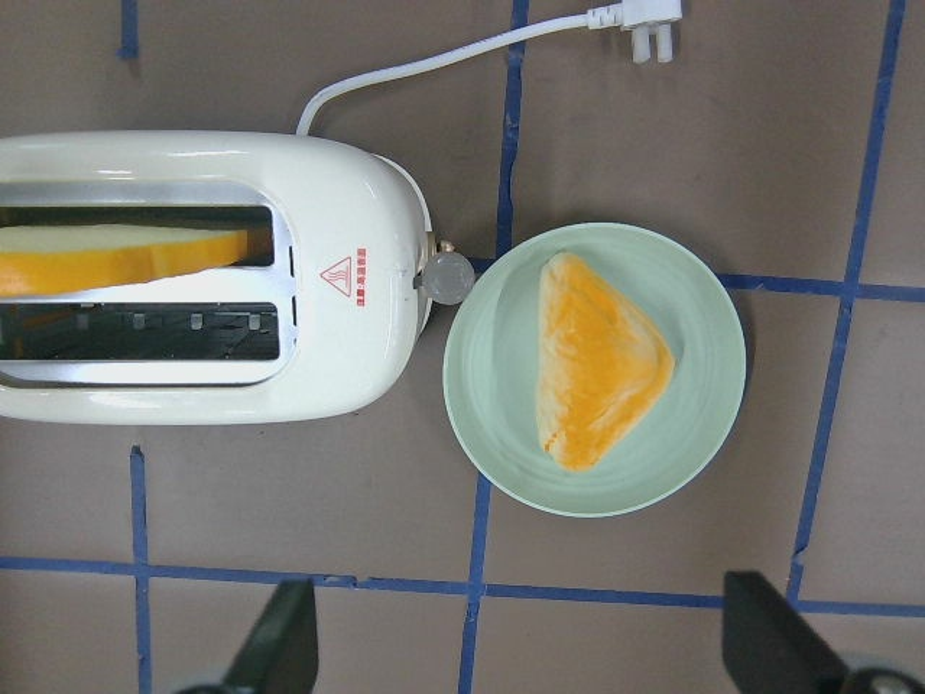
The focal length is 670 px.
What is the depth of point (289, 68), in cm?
42.0
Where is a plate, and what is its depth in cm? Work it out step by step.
Pixel: (493, 354)
Endpoints: (444, 369), (745, 369)
Size in pixels = 745 - 444 = 301 px
Physical size: about 19.6 cm
Depth = focal length * physical size / size in pixels = 670 * 19.6 / 301 = 43.6 cm
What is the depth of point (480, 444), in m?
0.454
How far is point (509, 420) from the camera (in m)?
0.460
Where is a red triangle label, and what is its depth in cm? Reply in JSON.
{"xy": [338, 275], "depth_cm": 28.9}
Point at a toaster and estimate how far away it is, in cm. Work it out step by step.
Pixel: (304, 331)
Endpoints: (218, 133), (218, 422)
Size in pixels = 422 - 133 = 289 px
Physical size: about 12.6 cm
Depth = focal length * physical size / size in pixels = 670 * 12.6 / 289 = 29.2 cm
